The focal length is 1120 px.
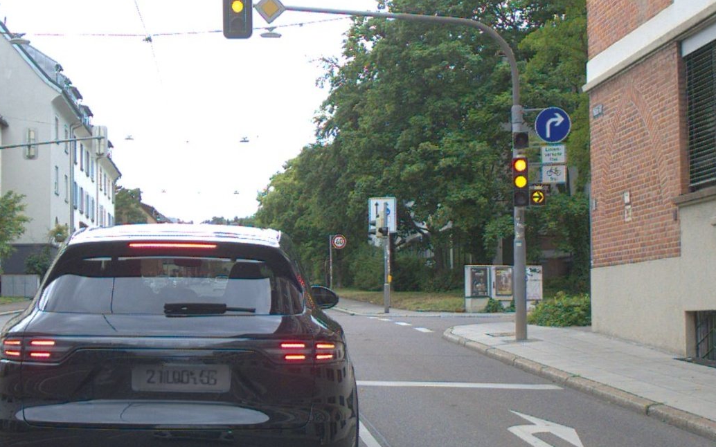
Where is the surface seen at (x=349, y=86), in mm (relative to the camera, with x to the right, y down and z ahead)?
(-378, -5491, 47408)

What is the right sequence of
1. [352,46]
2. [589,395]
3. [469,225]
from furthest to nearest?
[352,46], [469,225], [589,395]

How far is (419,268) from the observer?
62286 mm

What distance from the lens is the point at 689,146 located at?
54.7 ft

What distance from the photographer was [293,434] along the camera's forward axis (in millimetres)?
5302

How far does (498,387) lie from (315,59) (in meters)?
43.7

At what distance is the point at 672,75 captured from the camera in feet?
55.8

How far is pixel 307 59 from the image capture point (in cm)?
5550

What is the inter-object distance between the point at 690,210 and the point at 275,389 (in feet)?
39.9

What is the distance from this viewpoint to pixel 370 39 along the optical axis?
153ft

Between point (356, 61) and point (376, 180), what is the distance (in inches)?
201

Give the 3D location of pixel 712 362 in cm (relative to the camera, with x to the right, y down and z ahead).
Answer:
(466, 176, 1522)

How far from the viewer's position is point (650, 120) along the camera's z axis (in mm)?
17836

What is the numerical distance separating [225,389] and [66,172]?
70.3 metres

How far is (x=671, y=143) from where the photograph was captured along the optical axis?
17.1 m

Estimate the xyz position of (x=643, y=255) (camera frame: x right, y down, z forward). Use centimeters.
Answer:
(449, 49, 1819)

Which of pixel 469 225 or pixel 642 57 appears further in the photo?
pixel 469 225

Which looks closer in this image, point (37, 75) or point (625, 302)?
point (625, 302)

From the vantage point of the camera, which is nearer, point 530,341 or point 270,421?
point 270,421

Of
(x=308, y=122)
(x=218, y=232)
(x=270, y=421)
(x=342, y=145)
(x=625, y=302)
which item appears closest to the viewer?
(x=270, y=421)

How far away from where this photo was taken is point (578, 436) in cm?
993

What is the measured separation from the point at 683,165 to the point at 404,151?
91.0 ft

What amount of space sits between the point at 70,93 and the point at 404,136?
42.5 m
